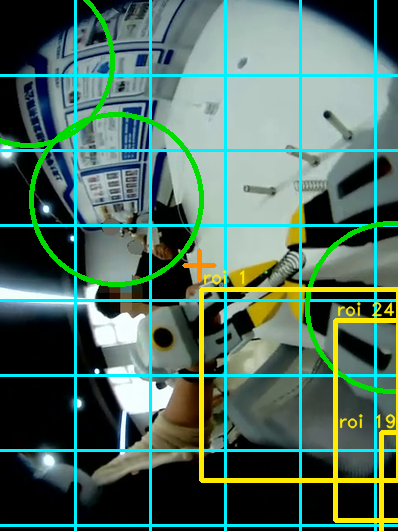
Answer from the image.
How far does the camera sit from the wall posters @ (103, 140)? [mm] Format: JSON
{"estimate_mm": 1641}
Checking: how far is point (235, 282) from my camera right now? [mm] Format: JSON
{"estimate_mm": 160}
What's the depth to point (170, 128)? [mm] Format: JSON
{"estimate_mm": 750}
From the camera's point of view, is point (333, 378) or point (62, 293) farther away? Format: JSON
{"estimate": "point (62, 293)"}
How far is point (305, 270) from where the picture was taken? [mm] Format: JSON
{"estimate_mm": 224}
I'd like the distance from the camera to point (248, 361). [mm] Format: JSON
{"estimate_mm": 1924}
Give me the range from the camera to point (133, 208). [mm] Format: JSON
{"estimate_mm": 3698}
